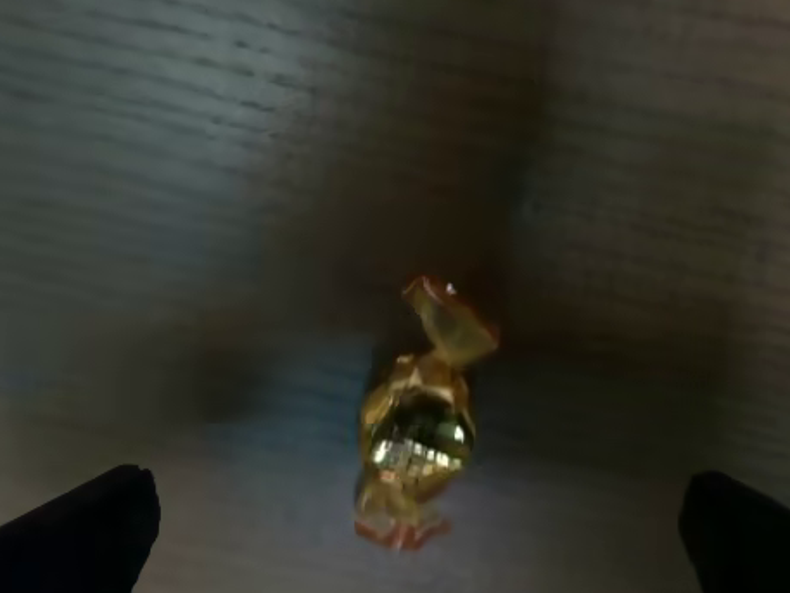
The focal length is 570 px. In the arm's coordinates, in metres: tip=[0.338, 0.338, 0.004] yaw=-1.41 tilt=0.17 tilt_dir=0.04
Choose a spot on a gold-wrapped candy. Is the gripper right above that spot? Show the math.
Gold-wrapped candy: pixel (417, 433)
Spot straight below the gripper: (425, 469)
Error right in the image ≈ -0.002 m
Error up in the image ≈ 0.007 m
Image right, in the arm's axes = (cos(yaw), sin(yaw)) = (cos(-1.41), sin(-1.41)) = (0.160, -0.987)
Image up, in the arm's axes = (-sin(yaw), cos(yaw)) = (0.987, 0.160)
Move = error right × image right + error up × image up = -0.002 × (0.160, -0.987) + 0.007 × (0.987, 0.160) = (0.007, 0.003) m
Target = tip + move = (0.338, 0.338) + (0.007, 0.003) = (0.345, 0.341) m
Length of the move = √(0.007² + 0.003²) = 0.008 m
Lined up (within 0.02 m)? 0.008 < 0.02, so yes
